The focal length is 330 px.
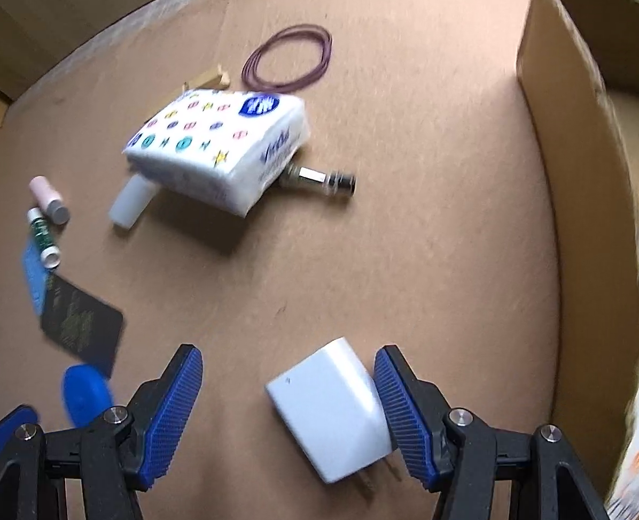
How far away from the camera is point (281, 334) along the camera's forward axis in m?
0.141

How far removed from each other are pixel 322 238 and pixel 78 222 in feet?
0.616

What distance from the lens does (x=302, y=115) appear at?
13.1 cm

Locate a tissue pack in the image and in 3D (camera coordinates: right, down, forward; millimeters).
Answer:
(221, 144), at (-35, -43, 113)

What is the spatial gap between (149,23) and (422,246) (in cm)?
30.5

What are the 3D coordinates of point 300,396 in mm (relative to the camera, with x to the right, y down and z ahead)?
(-6, 49, 112)

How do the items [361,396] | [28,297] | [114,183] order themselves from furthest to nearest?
1. [28,297]
2. [114,183]
3. [361,396]

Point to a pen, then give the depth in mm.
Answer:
(322, 176), 139 mm

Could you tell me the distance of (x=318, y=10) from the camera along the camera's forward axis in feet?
0.537

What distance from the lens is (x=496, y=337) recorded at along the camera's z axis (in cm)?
11.6

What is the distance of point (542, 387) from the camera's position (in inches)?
4.18

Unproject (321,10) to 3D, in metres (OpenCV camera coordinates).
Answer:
(0.005, -0.155, 0.163)

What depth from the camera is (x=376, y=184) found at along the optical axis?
0.456 ft

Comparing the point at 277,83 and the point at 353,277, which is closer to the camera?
the point at 353,277

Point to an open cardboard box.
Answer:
(568, 160)

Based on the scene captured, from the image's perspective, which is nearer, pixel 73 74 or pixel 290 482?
pixel 290 482

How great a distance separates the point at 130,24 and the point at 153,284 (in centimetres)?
28.5

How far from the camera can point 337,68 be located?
0.153 meters

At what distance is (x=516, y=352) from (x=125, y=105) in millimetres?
288

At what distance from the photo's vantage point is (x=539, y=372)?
108 millimetres

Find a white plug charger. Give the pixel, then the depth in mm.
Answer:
(333, 407), 108 mm
